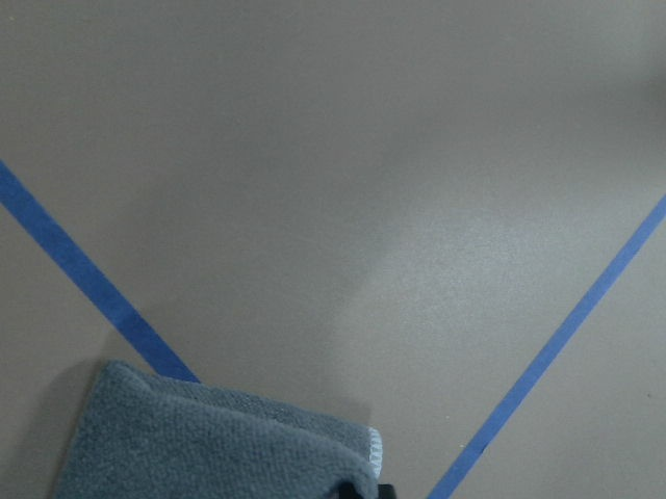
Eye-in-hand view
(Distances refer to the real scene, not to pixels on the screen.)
what is distance between the spot at (306,446) and the spot at (186,129)
Roughly is fine. Spell it out. -> Fourteen centimetres
Which sits closer to the camera, the spot at (186,129) or the spot at (81,464), in this frame? -> The spot at (81,464)
From the camera's point of view, is the spot at (105,246) or the spot at (632,367) farther away? -> The spot at (632,367)
Has the spot at (335,159) got more than 50 centimetres of space between it and the camera? (Y/N) -> N
I want to know how far the spot at (306,446) is from the camera. Roughly is fine. Spell it out. -> Eighteen centimetres
distance camera the spot at (621,368)
Roughly is fine. Spell it out. -> Twenty-nine centimetres
